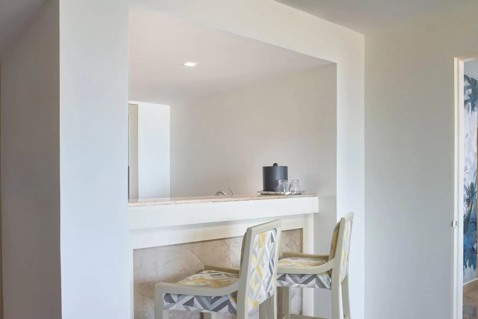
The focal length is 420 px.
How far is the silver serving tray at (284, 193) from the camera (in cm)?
304.7
